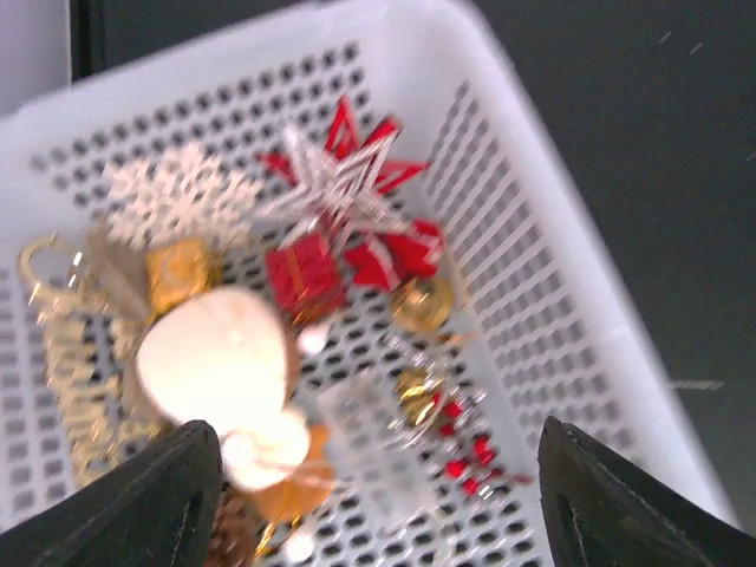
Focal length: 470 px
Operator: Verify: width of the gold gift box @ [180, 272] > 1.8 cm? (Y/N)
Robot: Y
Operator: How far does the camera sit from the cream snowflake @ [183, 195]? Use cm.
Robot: 25.1 cm
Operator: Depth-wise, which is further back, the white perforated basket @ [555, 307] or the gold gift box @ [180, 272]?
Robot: the gold gift box
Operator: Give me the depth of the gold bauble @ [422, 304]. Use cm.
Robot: 24.3 cm
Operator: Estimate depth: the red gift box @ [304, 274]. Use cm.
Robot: 24.2 cm
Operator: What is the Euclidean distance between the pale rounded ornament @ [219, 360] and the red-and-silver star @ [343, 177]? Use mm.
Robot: 116 mm
